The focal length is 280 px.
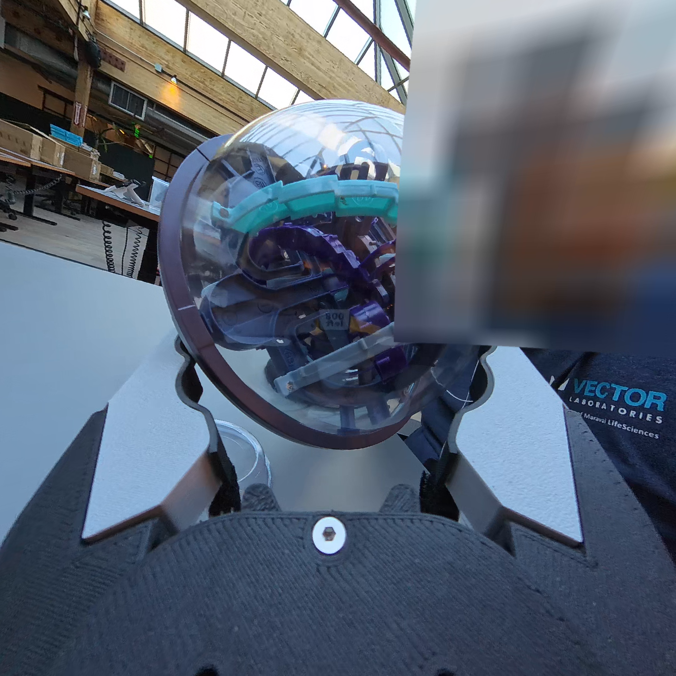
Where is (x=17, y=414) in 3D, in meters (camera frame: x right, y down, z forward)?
(-0.250, 0.060, 0.221)

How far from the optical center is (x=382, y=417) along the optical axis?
0.12m

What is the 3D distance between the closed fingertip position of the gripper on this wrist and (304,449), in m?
0.22

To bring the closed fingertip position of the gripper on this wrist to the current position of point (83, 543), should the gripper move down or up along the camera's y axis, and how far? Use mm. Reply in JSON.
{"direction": "down", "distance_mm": 53}

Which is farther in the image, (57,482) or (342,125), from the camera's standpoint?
(342,125)

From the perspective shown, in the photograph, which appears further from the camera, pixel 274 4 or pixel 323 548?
pixel 274 4

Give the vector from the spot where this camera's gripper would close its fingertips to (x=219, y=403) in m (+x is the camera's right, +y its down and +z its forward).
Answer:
(-0.139, 0.091, 0.179)

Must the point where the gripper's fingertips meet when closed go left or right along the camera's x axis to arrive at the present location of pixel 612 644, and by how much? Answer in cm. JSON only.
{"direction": "right", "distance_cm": 4.1}

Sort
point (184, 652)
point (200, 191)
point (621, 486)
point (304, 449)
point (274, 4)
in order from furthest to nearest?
point (274, 4)
point (304, 449)
point (200, 191)
point (621, 486)
point (184, 652)

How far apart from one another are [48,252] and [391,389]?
160.59 inches

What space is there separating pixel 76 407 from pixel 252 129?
10.95 inches

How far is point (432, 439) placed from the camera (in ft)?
1.36

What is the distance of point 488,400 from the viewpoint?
8.2cm

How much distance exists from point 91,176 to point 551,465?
6.70m

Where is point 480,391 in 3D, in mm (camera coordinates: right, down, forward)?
(47, 18, 94)

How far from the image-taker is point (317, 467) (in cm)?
29.9

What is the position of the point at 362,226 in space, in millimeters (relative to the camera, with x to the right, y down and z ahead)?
(9, -42, 107)

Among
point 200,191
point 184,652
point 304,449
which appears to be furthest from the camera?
point 304,449

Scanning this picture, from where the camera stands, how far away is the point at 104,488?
62 millimetres

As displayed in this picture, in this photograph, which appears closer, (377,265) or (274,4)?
(377,265)

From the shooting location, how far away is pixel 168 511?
59 mm

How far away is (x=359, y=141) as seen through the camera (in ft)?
0.38

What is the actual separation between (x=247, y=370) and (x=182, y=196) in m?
0.07

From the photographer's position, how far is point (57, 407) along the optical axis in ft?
0.79

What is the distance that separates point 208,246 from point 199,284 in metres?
0.01

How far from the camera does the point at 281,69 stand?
3.57 meters

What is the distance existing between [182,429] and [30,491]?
0.20 m
